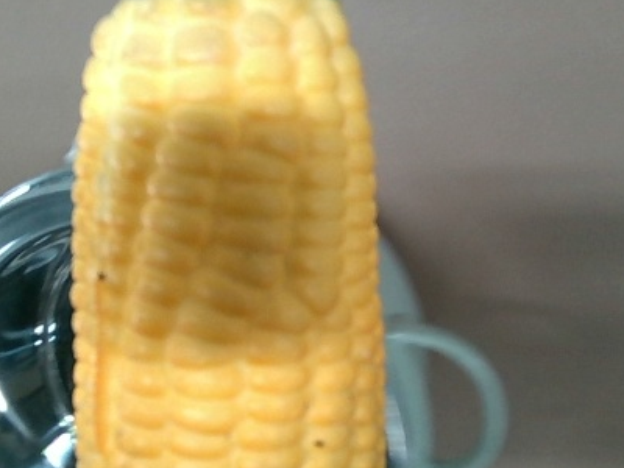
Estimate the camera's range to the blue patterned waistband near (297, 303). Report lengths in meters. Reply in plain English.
I don't see a blue patterned waistband.
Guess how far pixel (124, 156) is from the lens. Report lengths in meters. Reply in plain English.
Depth: 0.086 m.
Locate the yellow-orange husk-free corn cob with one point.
(231, 354)
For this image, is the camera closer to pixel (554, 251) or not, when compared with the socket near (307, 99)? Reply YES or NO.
There isn't a socket in this view.
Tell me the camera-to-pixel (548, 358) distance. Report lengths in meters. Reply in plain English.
Depth: 0.354 m.
